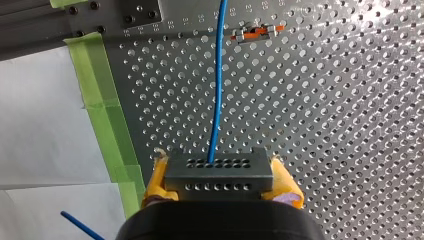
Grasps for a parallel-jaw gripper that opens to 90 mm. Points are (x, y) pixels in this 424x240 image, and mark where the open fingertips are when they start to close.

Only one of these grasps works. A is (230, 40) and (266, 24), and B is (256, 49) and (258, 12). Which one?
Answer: B

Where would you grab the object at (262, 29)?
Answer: [[253, 13], [257, 50]]

